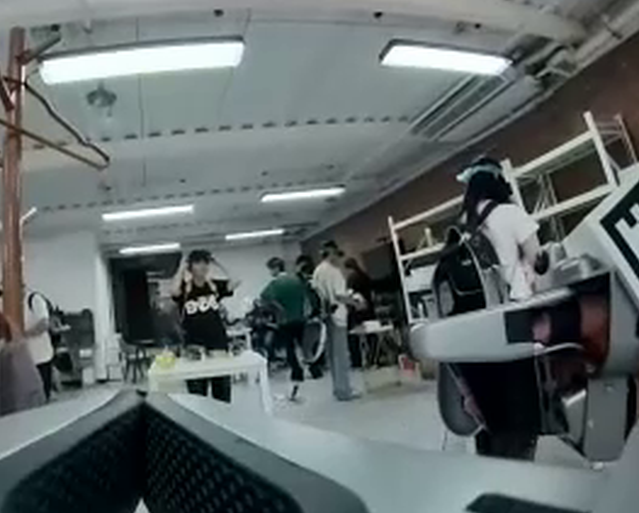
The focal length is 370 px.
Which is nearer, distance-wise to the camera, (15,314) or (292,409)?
(15,314)

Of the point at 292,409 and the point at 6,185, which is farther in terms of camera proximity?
the point at 292,409

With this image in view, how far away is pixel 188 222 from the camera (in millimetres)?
5057

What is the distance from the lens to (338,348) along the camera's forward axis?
428.3 centimetres

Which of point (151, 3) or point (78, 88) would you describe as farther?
point (78, 88)

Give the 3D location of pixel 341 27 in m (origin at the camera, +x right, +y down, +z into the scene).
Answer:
(0.276, -1.623, 2.544)

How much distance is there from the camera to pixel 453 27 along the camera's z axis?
2.915m

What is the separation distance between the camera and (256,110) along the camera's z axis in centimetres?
340.4

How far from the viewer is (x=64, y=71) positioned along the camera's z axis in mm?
1510

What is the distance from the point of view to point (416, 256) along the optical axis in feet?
17.395

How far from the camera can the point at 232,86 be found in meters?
2.873

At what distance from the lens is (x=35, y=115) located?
225.4cm

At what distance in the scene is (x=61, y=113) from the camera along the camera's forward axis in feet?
7.785

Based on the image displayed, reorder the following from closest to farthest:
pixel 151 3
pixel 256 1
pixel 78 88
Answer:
1. pixel 151 3
2. pixel 256 1
3. pixel 78 88

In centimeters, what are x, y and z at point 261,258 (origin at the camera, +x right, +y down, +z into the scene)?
(-85.1, 4.4, 564.7)

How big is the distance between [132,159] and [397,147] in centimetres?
331.7

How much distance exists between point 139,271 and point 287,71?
172.65 inches

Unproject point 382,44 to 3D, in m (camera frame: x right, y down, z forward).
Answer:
(0.625, -1.663, 2.926)

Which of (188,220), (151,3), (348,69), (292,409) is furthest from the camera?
(188,220)

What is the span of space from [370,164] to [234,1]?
3.724 m

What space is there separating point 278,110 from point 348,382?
9.711 ft

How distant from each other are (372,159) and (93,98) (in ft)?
12.893

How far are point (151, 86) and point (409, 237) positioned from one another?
13.515ft
